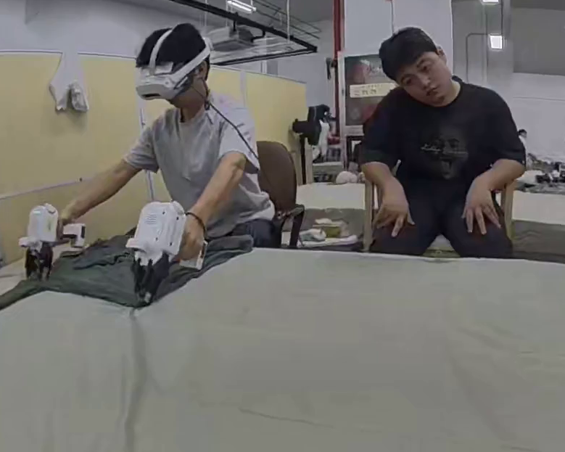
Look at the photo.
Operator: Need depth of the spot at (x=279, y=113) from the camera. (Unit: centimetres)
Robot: 347.1 centimetres
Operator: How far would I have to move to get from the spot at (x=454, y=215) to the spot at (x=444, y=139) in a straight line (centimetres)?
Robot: 27.0 centimetres
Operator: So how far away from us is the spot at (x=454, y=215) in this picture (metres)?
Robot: 1.349 metres
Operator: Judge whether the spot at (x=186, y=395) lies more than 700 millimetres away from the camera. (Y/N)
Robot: N
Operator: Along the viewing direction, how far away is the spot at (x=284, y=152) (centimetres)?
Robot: 180.7 centimetres
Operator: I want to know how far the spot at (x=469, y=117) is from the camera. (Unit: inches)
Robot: 51.9 inches
